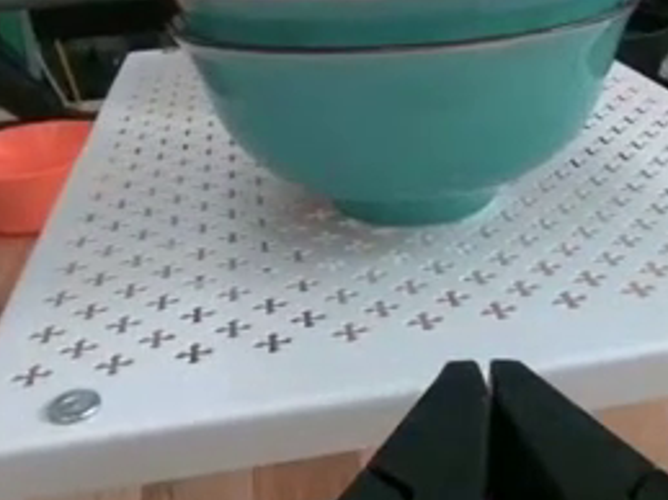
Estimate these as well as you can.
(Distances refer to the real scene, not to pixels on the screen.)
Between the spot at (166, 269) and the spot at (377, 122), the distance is 7.1 cm.
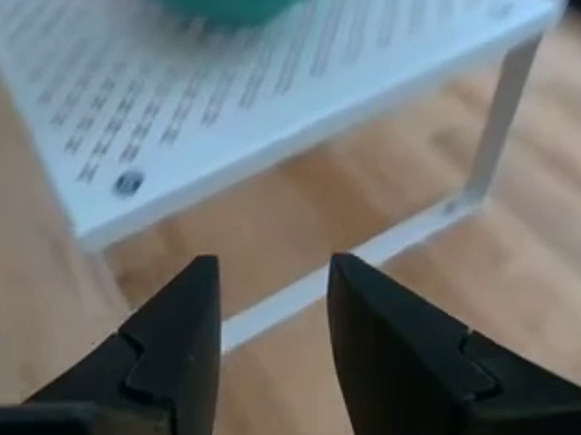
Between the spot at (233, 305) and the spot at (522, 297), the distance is 15.2 cm.
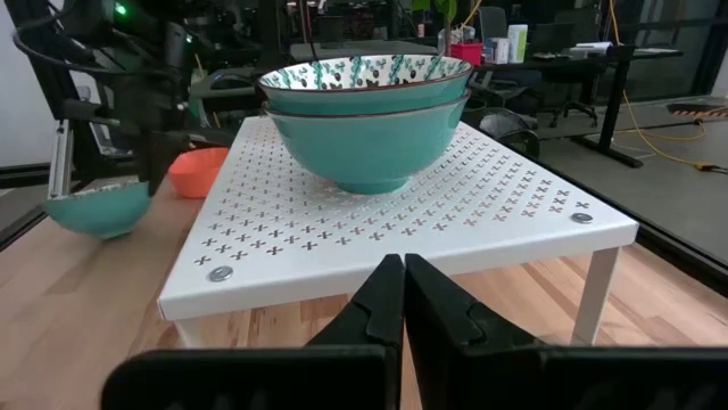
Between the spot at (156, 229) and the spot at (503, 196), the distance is 46.1 cm.
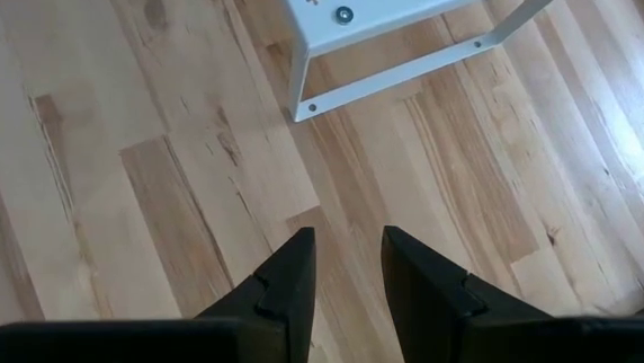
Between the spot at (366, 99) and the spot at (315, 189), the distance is 9.4 cm.
